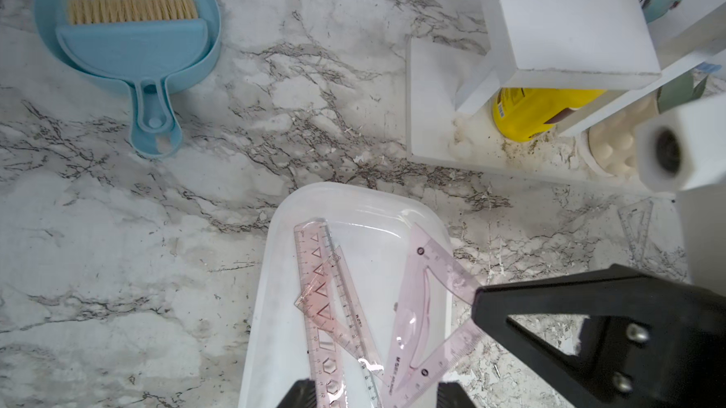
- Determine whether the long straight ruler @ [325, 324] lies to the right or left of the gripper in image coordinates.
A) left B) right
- A)
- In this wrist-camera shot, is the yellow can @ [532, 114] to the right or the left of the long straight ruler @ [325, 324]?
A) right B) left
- A)
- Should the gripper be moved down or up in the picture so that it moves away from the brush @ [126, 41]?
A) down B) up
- A)
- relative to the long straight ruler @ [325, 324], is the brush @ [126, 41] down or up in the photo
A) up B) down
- A)
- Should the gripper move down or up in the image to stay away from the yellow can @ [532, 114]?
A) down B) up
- A)
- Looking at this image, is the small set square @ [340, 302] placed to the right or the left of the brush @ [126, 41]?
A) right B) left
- A)
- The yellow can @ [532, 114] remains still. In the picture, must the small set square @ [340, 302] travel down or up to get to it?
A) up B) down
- A)
